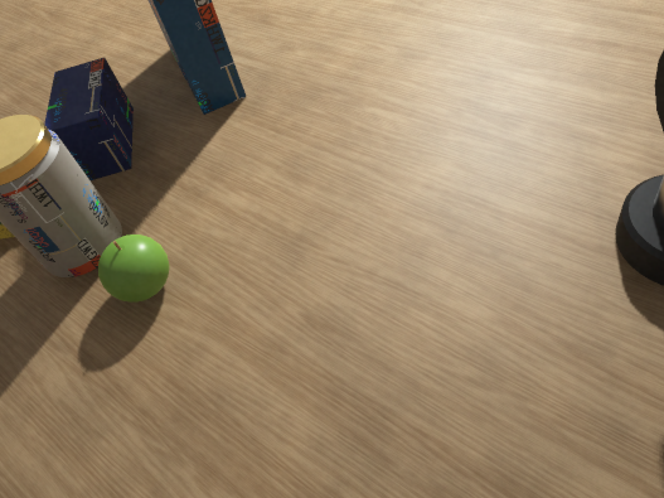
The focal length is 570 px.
The depth of the box @ <92, 117> is 0.584 m.
The depth of the jar @ <39, 193> is 0.472 m.
The depth of the spot at <614, 275> is 0.454 m.
